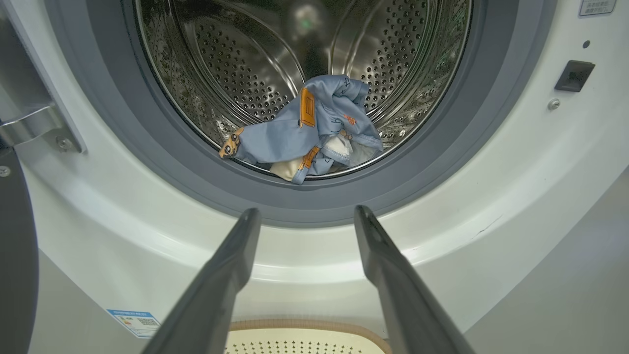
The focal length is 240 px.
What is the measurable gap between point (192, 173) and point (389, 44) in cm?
43.7

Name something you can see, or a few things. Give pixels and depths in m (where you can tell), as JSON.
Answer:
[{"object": "clothes", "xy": [315, 132], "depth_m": 0.262}, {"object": "washing machine door", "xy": [14, 271]}]

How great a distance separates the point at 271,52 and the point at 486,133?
0.402 m

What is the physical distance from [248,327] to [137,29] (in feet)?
1.147

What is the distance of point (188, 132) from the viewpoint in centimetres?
23.2

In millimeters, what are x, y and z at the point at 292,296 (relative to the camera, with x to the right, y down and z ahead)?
(-25, 156, 292)

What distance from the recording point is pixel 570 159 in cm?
18.3

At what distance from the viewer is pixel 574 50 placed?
14.8 centimetres

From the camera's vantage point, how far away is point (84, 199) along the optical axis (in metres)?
0.205

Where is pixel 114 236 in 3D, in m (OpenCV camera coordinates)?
(-0.189, 0.063, 0.221)

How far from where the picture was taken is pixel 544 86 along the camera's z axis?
0.162 meters

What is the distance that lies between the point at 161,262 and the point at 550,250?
16.40 inches

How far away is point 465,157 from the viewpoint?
7.68 inches

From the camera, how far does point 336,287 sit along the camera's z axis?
0.927 ft

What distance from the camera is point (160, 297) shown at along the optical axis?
29.1cm

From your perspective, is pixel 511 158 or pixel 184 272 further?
pixel 184 272

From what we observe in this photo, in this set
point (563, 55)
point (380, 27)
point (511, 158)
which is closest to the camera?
point (563, 55)

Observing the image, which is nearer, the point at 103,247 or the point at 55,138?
the point at 55,138
